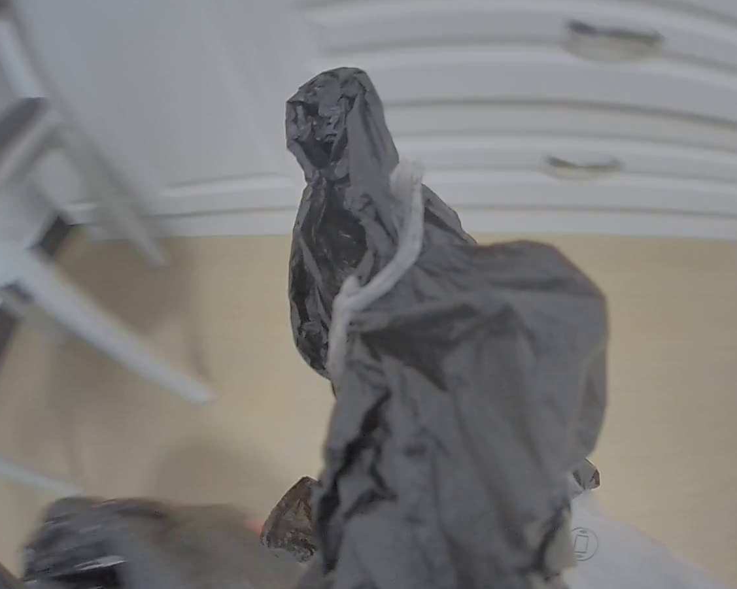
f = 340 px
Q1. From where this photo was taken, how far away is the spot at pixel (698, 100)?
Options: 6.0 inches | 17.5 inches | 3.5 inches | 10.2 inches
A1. 10.2 inches

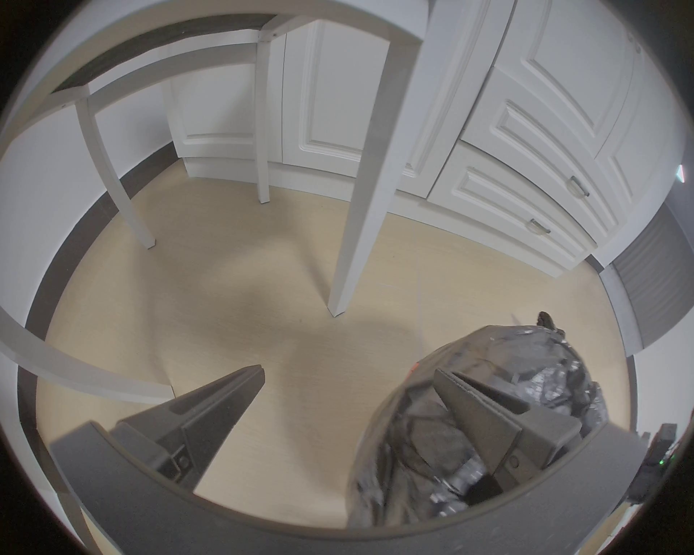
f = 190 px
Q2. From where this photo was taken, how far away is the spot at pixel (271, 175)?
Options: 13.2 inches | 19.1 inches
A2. 19.1 inches

